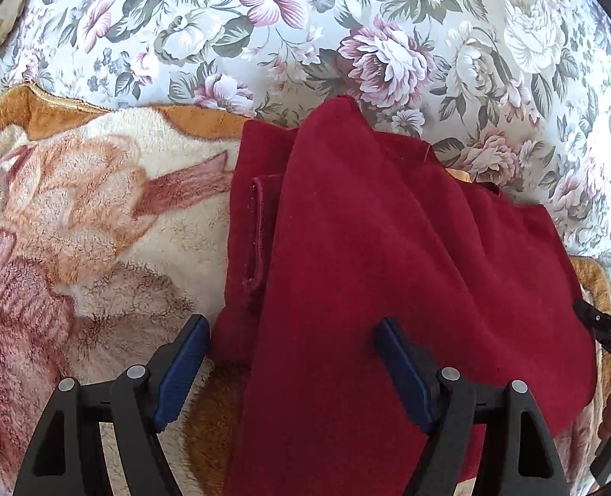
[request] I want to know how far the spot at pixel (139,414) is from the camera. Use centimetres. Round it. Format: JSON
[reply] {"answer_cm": 5}
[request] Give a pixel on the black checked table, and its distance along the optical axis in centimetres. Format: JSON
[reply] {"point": null, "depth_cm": null}
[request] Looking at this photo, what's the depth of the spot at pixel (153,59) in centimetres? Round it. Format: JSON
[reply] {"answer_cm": 17}
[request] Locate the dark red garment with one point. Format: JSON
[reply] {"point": [382, 254]}
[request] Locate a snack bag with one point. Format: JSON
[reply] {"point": null}
